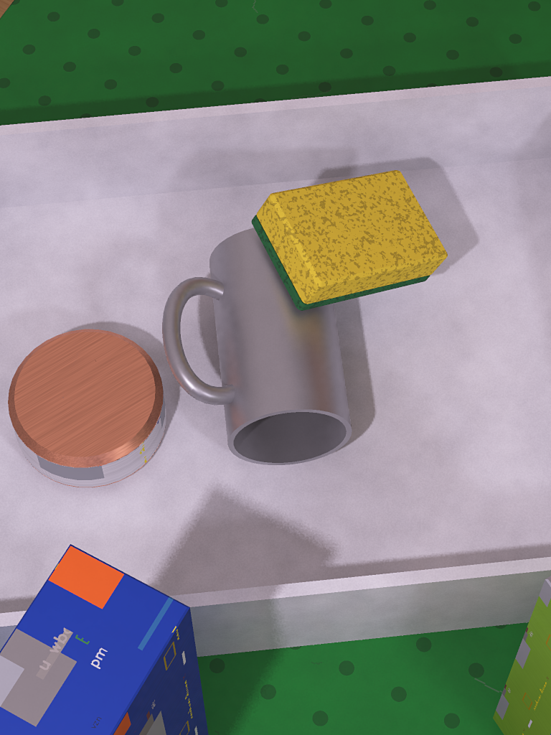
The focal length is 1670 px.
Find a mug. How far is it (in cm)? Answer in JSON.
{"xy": [265, 359], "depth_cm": 88.3}
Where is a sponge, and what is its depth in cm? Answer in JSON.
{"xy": [348, 238], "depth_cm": 90.0}
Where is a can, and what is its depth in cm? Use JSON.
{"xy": [87, 408], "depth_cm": 90.5}
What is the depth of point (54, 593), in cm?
68.6
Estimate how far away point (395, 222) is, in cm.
92.1
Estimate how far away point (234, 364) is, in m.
0.894
